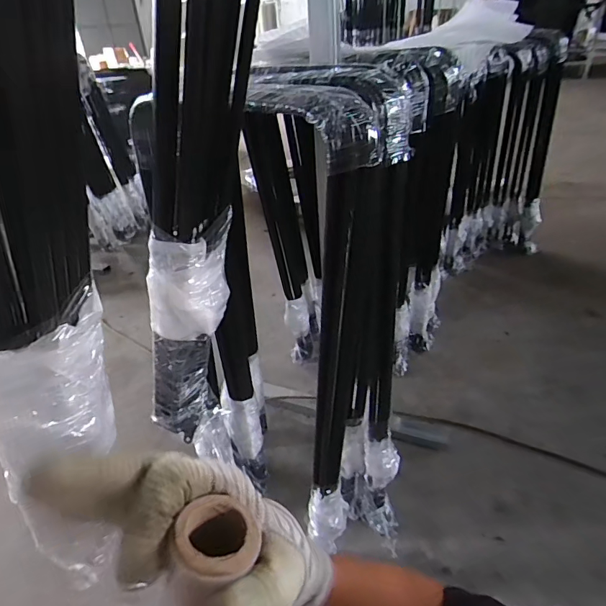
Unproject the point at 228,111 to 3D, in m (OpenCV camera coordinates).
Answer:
(-0.055, -0.141, 0.317)

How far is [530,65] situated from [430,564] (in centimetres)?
145.4

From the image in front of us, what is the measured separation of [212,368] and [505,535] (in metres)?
0.674

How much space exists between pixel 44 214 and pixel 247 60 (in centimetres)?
18.4

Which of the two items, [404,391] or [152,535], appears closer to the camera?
[152,535]

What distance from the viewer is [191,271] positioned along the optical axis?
1.102ft

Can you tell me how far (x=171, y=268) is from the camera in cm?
32.8

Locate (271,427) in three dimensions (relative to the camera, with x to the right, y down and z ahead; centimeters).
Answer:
(-8.7, 34.8, 119.7)

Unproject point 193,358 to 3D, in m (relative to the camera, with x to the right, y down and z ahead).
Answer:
(-0.108, 0.055, 0.422)

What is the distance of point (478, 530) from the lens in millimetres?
877

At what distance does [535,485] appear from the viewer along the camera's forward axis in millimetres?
936

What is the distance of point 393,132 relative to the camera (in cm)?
55.0

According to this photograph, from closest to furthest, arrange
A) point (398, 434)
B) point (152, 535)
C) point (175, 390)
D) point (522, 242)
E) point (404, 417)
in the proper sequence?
point (152, 535)
point (175, 390)
point (398, 434)
point (404, 417)
point (522, 242)

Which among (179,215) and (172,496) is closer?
(172,496)

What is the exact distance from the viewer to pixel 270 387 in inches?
50.54

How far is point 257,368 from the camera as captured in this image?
1.012 meters

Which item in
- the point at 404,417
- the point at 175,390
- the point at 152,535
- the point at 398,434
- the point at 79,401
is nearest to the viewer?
the point at 152,535

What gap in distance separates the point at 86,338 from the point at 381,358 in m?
0.559

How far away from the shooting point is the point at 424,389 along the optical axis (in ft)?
4.091

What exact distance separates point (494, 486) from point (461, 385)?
12.35 inches

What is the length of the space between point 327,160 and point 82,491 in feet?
1.237

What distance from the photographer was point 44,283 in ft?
0.693

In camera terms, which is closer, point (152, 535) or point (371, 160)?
point (152, 535)
